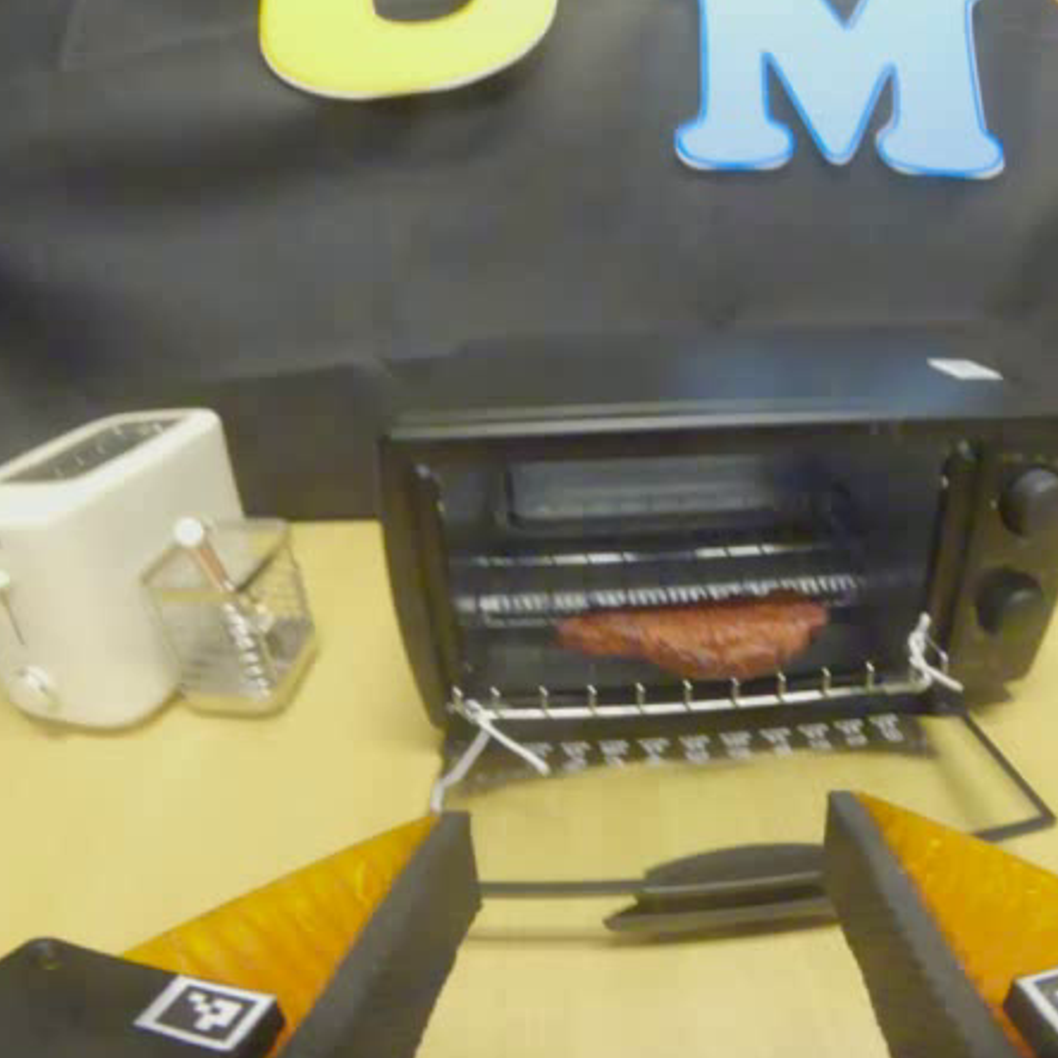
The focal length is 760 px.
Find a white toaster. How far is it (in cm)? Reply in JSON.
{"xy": [63, 517], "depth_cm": 35.1}
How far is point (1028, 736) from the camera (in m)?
0.379
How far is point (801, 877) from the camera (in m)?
0.274
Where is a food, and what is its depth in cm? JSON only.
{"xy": [722, 641], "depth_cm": 37.9}
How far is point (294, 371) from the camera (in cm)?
69.5
